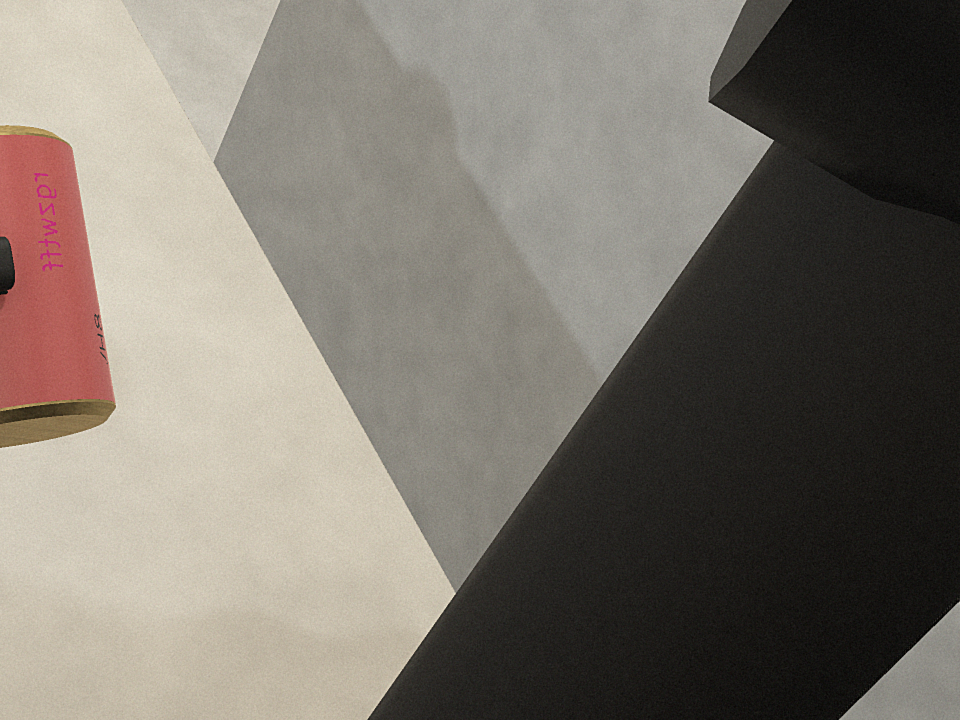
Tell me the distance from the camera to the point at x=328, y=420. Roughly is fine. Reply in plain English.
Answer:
Close to 953 millimetres.
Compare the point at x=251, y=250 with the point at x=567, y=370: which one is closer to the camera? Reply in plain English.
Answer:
The closer one is the point at x=251, y=250.
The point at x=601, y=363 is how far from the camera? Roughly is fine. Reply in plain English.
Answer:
Depth: 1355 millimetres.
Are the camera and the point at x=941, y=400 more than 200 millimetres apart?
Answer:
Yes
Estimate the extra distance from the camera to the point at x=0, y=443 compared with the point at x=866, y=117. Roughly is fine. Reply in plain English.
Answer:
446 millimetres behind.
